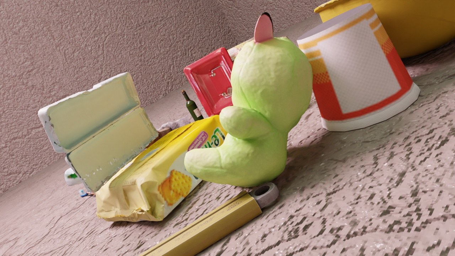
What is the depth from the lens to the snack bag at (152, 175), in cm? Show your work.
Edge pixels: (97, 216), (218, 115)
Physical size across the view ~ 25.9 cm
Size in pixels = sqrt((218 - 97)**2 + (216 - 115)**2) = 158 px
Focal length ~ 330 px
Depth = focal length * physical size / size in pixels = 330 * 25.9 / 158 = 54.1 cm
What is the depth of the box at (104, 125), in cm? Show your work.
Edge pixels: (55, 151), (144, 110)
Physical size across the view ~ 15.5 cm
Size in pixels = sqrt((144 - 55)**2 + (151 - 110)**2) = 98 px
Depth = focal length * physical size / size in pixels = 330 * 15.5 / 98 = 52.2 cm
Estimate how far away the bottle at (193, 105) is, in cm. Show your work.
Edge pixels: (182, 90), (199, 120)
Physical size across the view ~ 8.8 cm
Size in pixels = sqrt((199 - 182)**2 + (120 - 90)**2) = 34 px
Depth = focal length * physical size / size in pixels = 330 * 8.8 / 34 = 85.4 cm
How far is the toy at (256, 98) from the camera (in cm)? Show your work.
Edge pixels: (269, 15), (188, 172)
Physical size across the view ~ 20.5 cm
Size in pixels = sqrt((269 - 188)**2 + (172 - 15)**2) = 177 px
Depth = focal length * physical size / size in pixels = 330 * 20.5 / 177 = 38.2 cm
